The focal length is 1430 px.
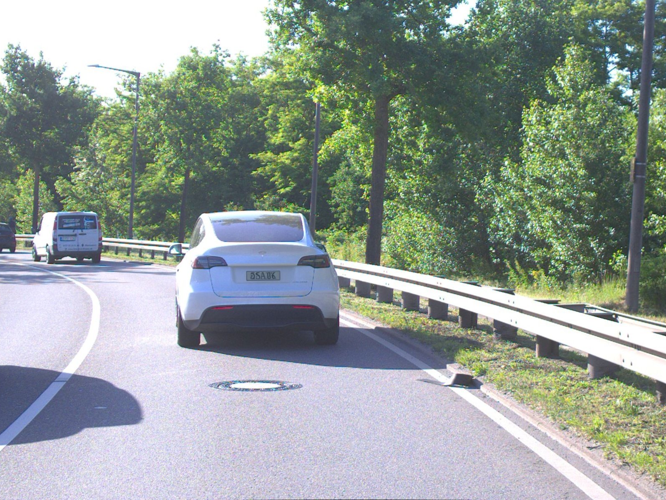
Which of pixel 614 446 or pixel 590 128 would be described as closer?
pixel 614 446

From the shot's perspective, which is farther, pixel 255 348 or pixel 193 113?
pixel 193 113

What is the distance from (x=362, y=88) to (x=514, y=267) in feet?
39.5

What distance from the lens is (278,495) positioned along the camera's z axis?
25.9 feet

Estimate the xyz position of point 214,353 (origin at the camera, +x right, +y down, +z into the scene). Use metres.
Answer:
(-1.35, 1.17, 16.31)

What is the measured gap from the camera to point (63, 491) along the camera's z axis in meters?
8.08

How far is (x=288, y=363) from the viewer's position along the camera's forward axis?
15.2m

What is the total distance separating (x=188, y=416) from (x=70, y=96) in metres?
62.2

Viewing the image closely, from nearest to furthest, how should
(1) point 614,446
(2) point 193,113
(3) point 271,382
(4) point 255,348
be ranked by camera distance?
(1) point 614,446
(3) point 271,382
(4) point 255,348
(2) point 193,113

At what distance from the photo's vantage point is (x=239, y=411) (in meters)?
11.4

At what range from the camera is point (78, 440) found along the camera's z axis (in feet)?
32.6

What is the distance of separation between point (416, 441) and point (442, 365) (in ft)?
16.9

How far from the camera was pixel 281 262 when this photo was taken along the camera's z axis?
1580 centimetres

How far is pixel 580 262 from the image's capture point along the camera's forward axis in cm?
3466

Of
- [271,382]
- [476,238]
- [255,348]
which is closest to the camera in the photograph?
[271,382]

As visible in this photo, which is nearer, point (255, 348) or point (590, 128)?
point (255, 348)

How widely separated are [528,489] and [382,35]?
57.8ft

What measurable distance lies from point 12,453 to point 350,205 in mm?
69339

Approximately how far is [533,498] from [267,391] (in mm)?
5236

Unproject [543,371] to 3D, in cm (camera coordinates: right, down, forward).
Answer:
(193, 111, 1304)

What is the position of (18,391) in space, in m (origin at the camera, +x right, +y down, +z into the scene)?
(-2.79, 1.25, 12.67)

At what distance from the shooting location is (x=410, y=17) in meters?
24.5

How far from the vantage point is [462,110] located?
2607 centimetres
